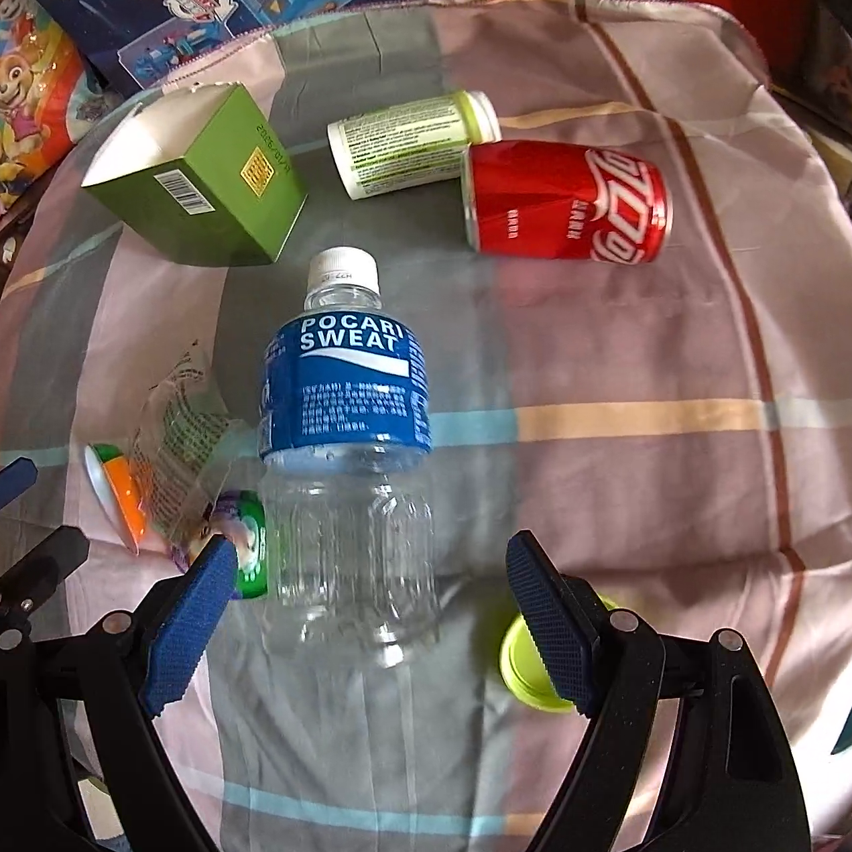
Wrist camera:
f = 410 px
If a gripper meant to grasp the leftmost of the blue label seen at (346, 376) or the red soda can seen at (562, 201) in the image slipped onto the other one, which did it end up grasping?
the red soda can
To turn away from the green cardboard box seen at (194, 167), should the wrist camera pan right or left?
right
If x increases rightward in the image, is the image x of the red soda can seen at (562, 201) minus the image x of the Pocari Sweat bottle seen at (346, 425) negative or positive?
positive
Which edge of the photo, right or left, is the green cardboard box seen at (194, 167) nearer to?
left
Does a band rising from the image's bottom edge touch the blue label seen at (346, 376) before it touches the red soda can seen at (562, 201)?
yes
